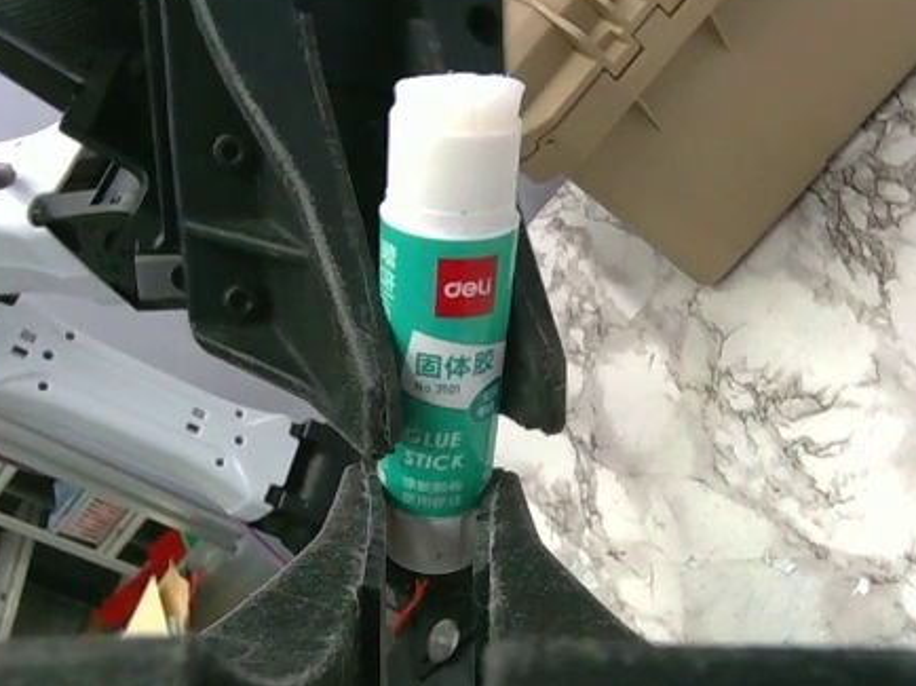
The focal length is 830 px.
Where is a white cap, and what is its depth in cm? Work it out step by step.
Position in the image: (456, 129)
Endpoints: (449, 220), (458, 74)
Apparent size = √((458 − 449)² + (220 − 74)²) = 146 px
Actual size ≈ 1.8 cm
Depth = focal length × actual size ÷ apparent size = 830 × 1.8 ÷ 146 = 10.2 cm
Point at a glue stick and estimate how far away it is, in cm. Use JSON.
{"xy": [450, 214], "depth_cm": 10.6}
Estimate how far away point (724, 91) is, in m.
0.46
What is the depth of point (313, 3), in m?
0.16
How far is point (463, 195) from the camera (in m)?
0.10
